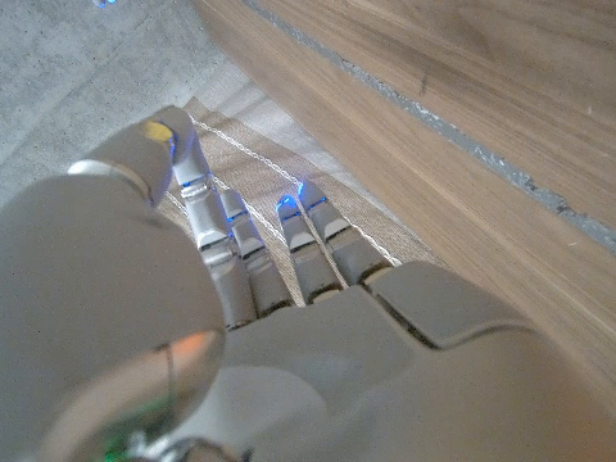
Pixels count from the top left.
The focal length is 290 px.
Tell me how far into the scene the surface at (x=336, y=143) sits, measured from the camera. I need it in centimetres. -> 51.1 centimetres
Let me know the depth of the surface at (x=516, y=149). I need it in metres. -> 0.225 metres
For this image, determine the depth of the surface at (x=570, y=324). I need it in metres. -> 0.297 metres
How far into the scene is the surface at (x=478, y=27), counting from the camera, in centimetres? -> 19.2 centimetres
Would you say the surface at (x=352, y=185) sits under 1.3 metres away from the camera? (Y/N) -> Y
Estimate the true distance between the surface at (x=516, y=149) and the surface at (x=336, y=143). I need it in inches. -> 12.4 inches
